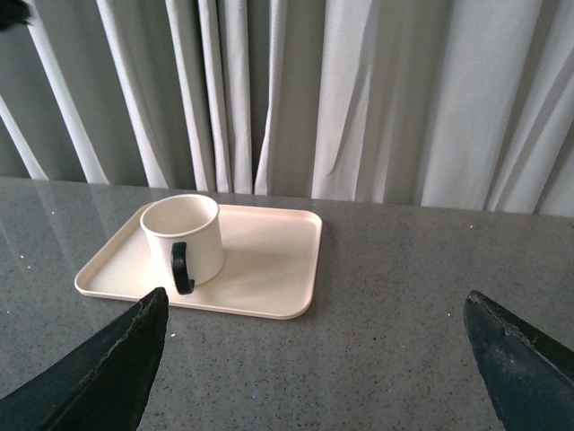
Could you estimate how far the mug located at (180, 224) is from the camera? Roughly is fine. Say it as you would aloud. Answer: forty-nine centimetres
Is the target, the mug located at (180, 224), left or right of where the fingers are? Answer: left
